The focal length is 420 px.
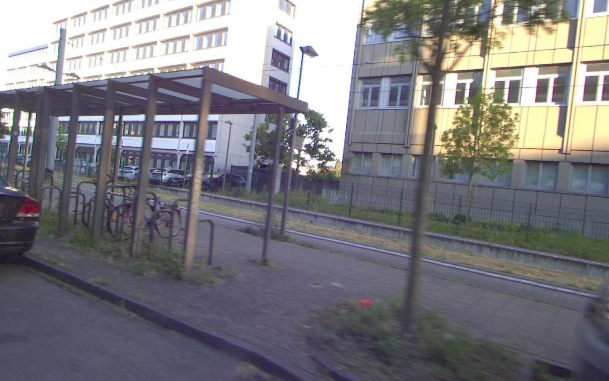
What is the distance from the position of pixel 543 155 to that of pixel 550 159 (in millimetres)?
368

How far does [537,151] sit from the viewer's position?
82.0 ft

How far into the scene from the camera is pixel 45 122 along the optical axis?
810 centimetres

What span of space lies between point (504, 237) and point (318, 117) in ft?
51.8

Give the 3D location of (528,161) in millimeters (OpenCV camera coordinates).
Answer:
(12807, -1618, 25441)

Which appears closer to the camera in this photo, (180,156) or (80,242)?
(80,242)

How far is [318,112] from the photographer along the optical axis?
32531 millimetres

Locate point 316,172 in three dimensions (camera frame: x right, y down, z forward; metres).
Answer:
(0.96, -1.53, 36.08)

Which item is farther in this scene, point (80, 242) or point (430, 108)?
point (80, 242)

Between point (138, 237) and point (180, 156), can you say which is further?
point (180, 156)

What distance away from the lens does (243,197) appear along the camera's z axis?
2648cm

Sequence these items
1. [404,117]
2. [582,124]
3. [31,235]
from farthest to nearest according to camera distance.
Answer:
[404,117] > [582,124] > [31,235]

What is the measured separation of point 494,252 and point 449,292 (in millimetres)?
9814

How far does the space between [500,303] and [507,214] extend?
69.0ft

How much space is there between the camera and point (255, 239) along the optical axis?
31.6 feet

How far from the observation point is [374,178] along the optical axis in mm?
30210

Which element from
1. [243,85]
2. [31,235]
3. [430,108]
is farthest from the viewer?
[243,85]

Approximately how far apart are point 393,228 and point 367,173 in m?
12.7

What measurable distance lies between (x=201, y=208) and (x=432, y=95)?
323cm

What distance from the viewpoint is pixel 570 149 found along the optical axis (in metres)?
24.1

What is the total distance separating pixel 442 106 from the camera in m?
4.18

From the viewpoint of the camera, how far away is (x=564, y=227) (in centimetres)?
2119

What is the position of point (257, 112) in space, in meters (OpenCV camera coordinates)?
(-0.92, -1.45, 7.97)
